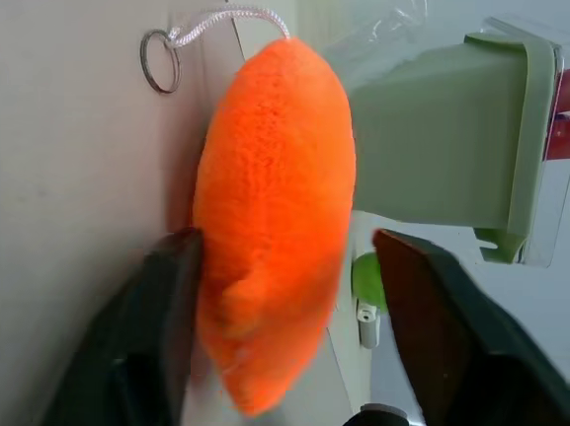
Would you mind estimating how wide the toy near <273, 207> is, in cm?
4.2
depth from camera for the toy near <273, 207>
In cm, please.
9.2
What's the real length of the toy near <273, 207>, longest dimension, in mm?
102
